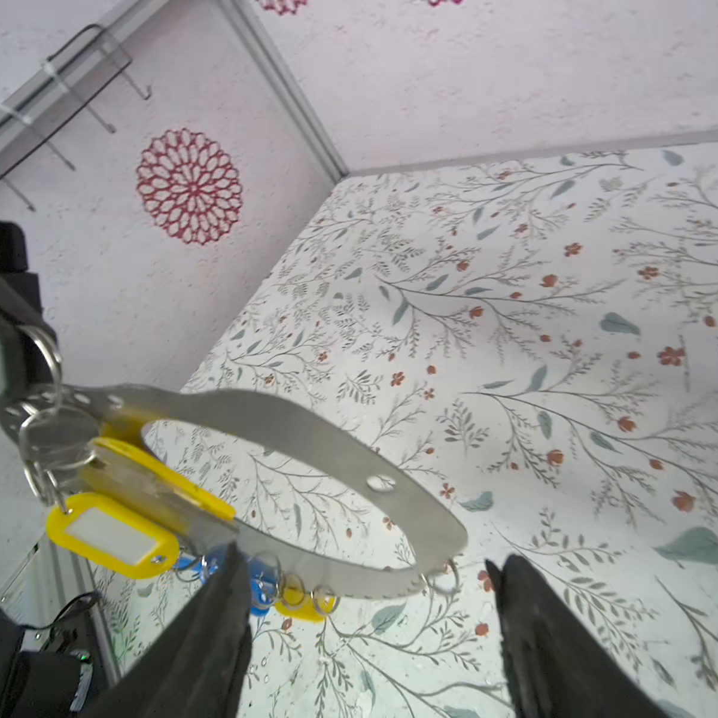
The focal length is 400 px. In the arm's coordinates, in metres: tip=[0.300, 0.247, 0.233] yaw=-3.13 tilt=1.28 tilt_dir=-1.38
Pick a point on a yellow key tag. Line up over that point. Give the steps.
Yellow key tag: at (103, 529)
Spot straight below the gripper: (568, 683)
Gap right in the picture ≈ -0.102 m
Gap up in the picture ≈ 0.026 m
Picture right, in the arm's axes = (cos(yaw), sin(yaw)) = (cos(-3.13), sin(-3.13)) = (-1.000, -0.012)
Picture up, in the arm's axes = (-sin(yaw), cos(yaw)) = (0.012, -1.000)
Move = gap right × picture right + gap up × picture up = -0.102 × (-1.000, -0.012) + 0.026 × (0.012, -1.000) = (0.102, -0.025) m
Goal = tip + move = (0.300, 0.247) + (0.102, -0.025) = (0.402, 0.222) m
Distance to move = √(0.102² + (-0.025)²) = 0.105 m
Lined up before moving (within 0.02 m)? 0.105 ≥ 0.02, so no
